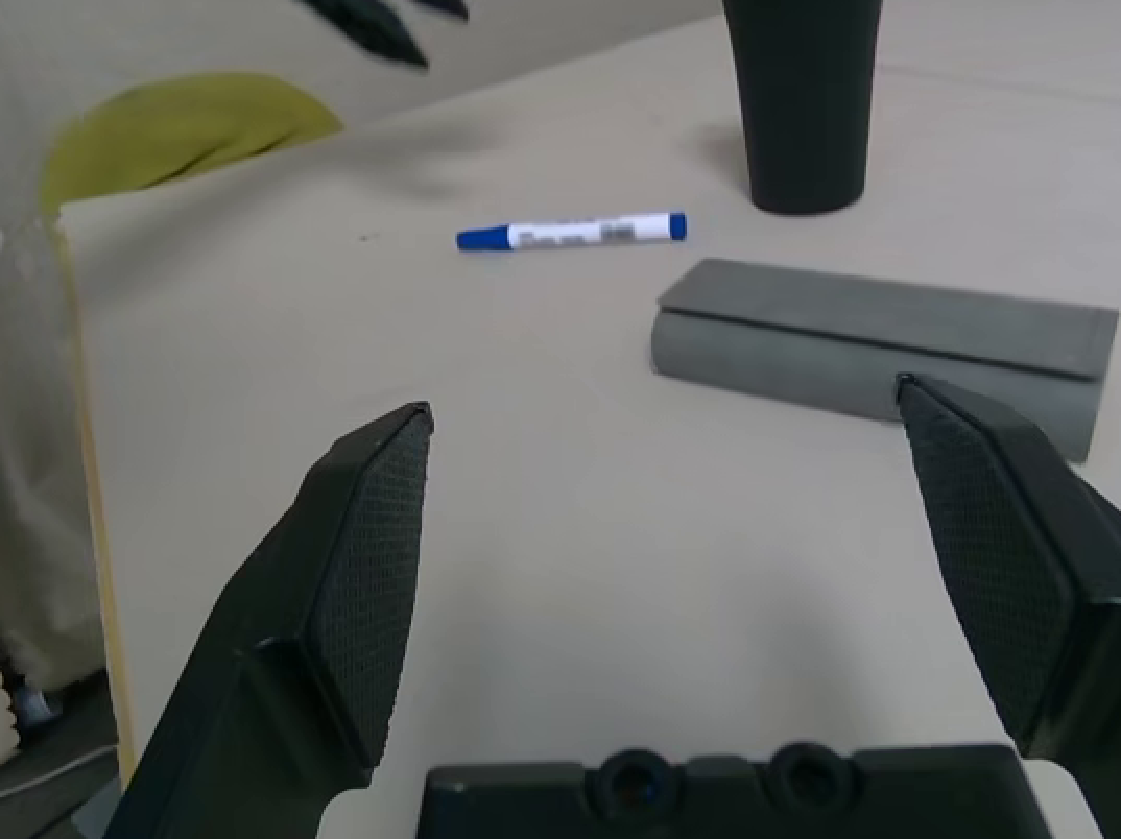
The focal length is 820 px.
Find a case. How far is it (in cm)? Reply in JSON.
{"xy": [886, 353], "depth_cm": 27.4}
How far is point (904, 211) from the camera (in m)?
0.409
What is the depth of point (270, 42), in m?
0.995
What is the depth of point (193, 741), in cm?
7.0
